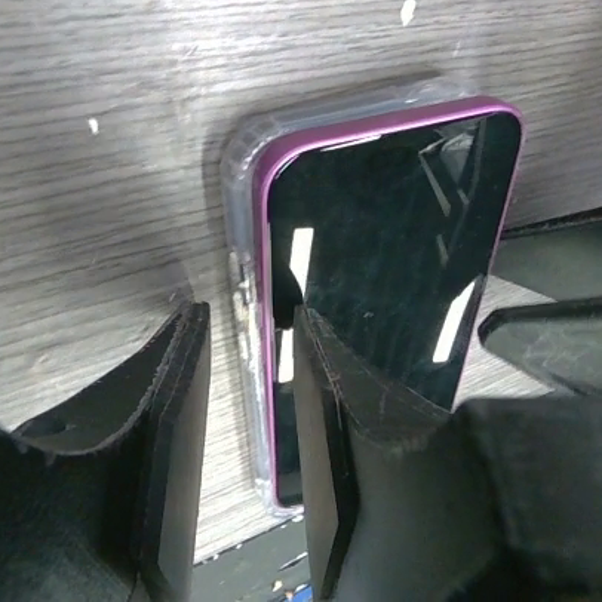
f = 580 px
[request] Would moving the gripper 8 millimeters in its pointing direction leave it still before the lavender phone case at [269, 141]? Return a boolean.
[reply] True
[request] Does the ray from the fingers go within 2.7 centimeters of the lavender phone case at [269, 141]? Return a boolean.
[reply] False
